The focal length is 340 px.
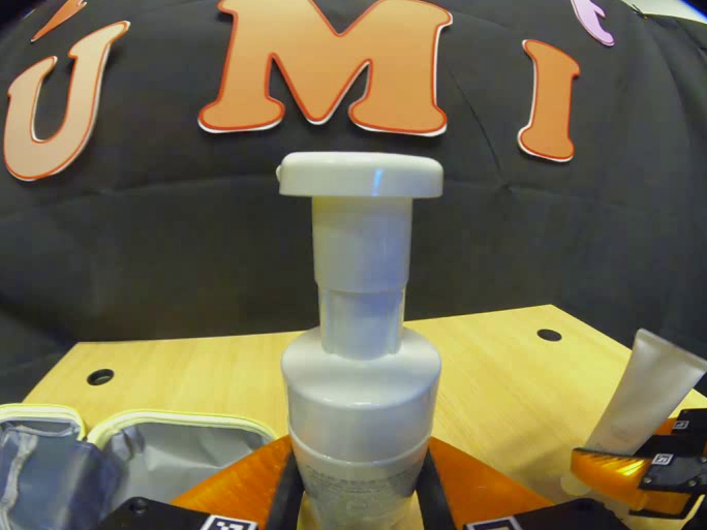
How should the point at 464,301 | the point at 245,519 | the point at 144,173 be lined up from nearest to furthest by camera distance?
1. the point at 245,519
2. the point at 144,173
3. the point at 464,301

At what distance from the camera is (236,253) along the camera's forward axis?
1.691ft

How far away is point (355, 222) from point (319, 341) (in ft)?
0.148

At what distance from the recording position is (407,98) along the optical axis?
1.537 feet

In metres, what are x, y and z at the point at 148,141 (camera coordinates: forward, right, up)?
(0.409, -0.315, 0.229)

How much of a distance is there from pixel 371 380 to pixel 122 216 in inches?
21.01

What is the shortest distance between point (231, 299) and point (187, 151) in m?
0.290

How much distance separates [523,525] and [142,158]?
58.8 centimetres

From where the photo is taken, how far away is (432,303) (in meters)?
0.619

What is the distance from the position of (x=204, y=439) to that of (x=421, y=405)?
0.972 feet

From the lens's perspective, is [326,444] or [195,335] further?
[195,335]

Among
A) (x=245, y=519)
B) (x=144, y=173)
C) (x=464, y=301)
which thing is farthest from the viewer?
(x=464, y=301)

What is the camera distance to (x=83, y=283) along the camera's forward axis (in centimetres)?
44.8

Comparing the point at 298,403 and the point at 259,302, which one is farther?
the point at 259,302

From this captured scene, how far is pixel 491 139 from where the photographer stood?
51.0cm

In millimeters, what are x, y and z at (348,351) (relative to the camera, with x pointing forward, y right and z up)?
(92, -1, -28)

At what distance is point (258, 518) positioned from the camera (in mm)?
65

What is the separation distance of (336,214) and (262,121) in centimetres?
45.5

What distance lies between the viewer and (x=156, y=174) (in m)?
0.433

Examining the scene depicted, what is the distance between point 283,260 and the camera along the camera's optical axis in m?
0.542

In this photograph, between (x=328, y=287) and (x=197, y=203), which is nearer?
(x=328, y=287)

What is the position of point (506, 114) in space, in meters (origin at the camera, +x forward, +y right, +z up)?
(0.487, 0.266, 0.313)

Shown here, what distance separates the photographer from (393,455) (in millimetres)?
85
